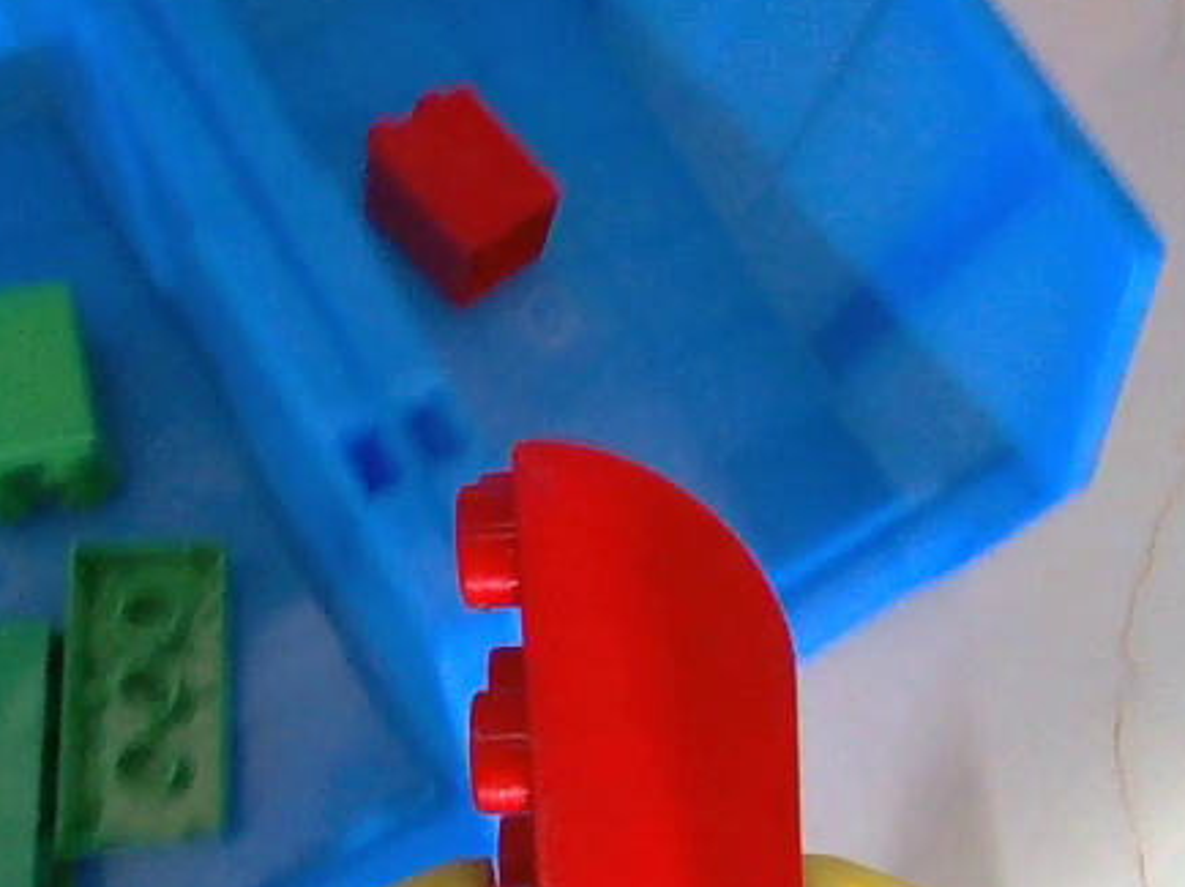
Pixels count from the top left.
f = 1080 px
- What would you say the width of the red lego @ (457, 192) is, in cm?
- I'd put it at 4.8 centimetres.
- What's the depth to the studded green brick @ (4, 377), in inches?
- Estimated at 8.8 inches.
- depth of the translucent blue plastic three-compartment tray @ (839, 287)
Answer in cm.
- It's about 28.7 centimetres away.
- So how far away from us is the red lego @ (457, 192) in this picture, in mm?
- Somewhere near 264 millimetres.
